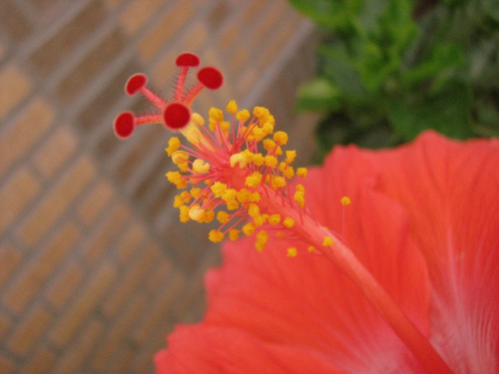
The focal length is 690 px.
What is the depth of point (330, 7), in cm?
144.0
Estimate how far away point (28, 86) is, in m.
1.158
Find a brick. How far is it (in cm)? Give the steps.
Position in the image: (57, 200)
Edges: (23, 241), (90, 161)
Size in the image = √((90 - 23)² + (241 - 161)²) = 104 px
Actual size ≈ 19.0 cm
Depth = focal length · actual size / size in the image = 690 · 19.0 / 104 = 126.1 cm
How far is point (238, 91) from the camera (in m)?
1.594
